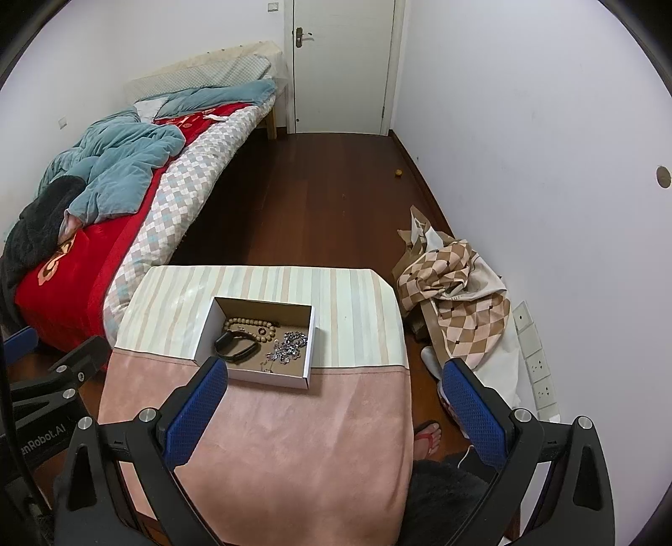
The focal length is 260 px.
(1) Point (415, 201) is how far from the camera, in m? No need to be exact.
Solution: 1.48 m.
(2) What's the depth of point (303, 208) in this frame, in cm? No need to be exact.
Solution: 138 cm.
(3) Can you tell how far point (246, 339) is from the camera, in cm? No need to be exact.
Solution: 44 cm.
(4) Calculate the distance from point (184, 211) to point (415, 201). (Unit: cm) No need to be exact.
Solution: 128 cm.
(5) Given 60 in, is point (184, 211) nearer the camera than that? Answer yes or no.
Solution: Yes.
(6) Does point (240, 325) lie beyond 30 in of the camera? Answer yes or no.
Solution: No.
